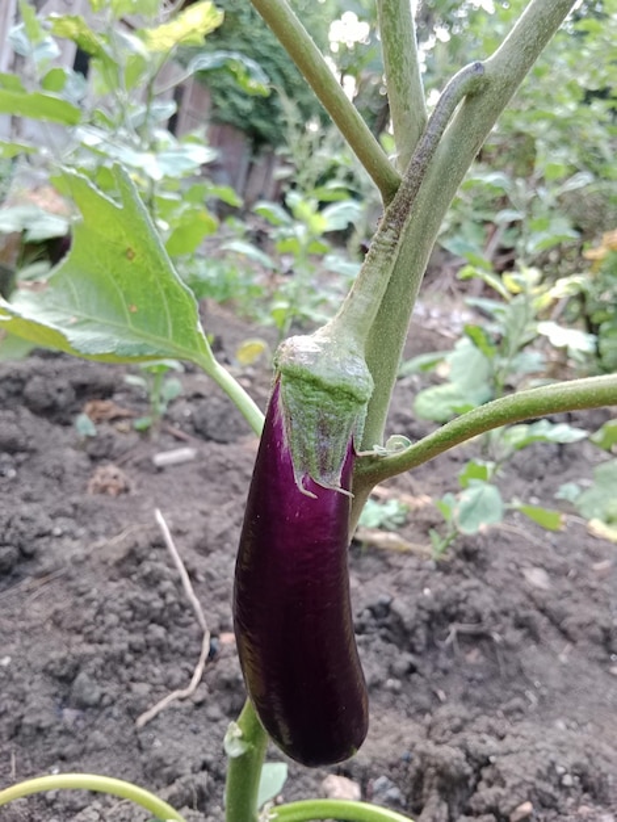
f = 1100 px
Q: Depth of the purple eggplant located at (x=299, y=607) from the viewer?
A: Roughly 42.0 cm.
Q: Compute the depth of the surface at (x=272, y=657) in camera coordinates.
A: Roughly 43.2 cm.
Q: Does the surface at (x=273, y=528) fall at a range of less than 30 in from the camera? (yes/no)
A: Yes.
